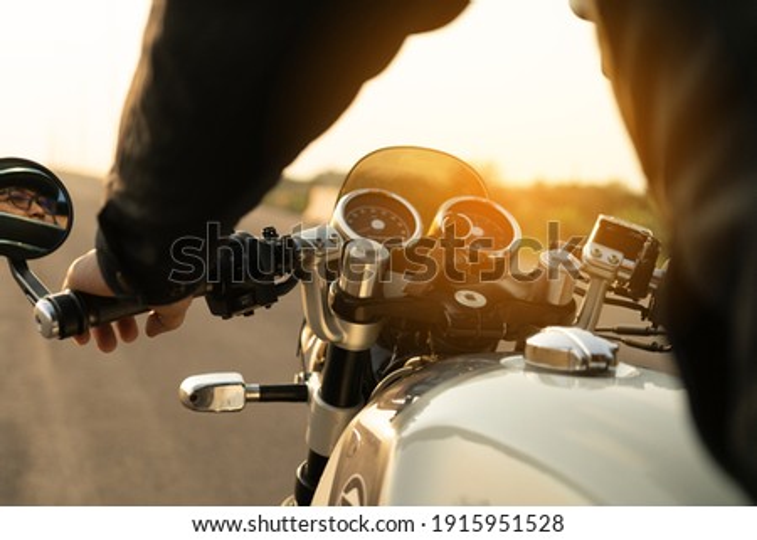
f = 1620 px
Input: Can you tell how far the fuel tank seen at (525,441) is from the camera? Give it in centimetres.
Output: 125
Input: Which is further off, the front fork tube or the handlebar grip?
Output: front fork tube
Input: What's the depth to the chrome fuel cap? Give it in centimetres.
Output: 136
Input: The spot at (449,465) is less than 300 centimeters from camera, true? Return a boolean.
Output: True
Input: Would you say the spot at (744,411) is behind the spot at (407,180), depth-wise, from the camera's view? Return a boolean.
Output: False
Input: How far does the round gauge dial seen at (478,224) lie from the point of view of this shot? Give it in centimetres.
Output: 168
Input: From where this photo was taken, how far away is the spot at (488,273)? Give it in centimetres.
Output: 160
